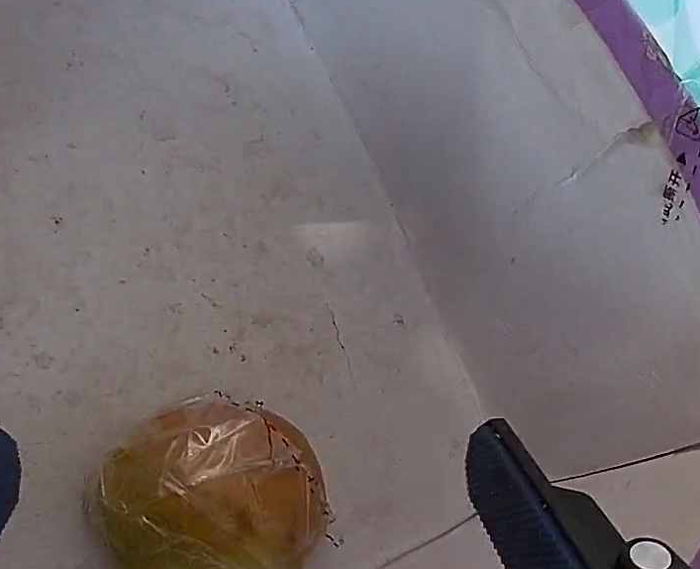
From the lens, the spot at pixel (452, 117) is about 20.8 centimeters away.
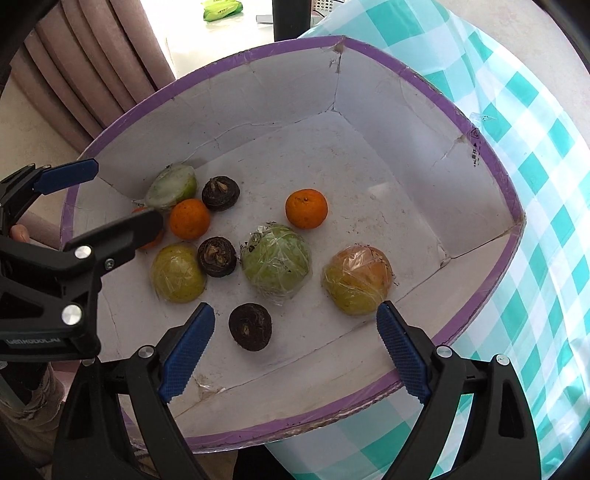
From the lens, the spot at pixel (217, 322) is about 20.3 centimeters away.
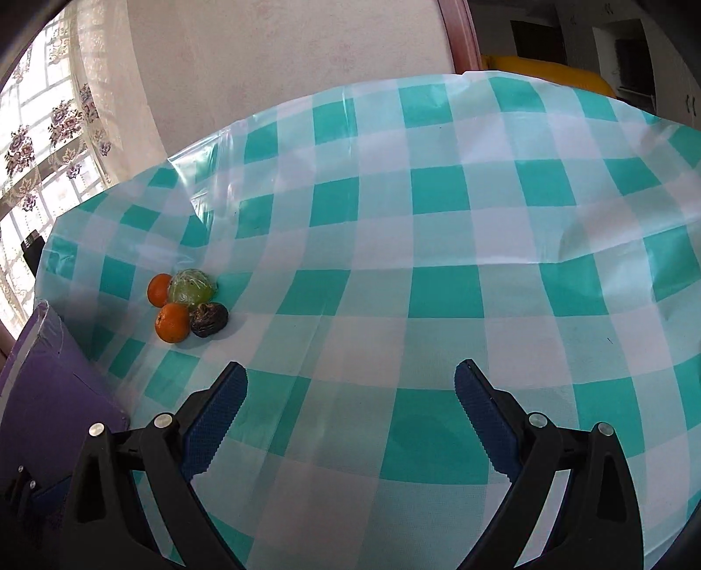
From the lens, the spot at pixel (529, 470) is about 4.5 centimeters away.
